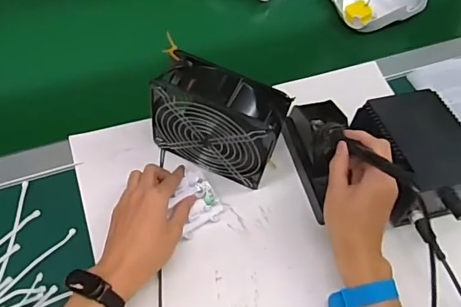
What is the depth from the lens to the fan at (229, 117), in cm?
55.4
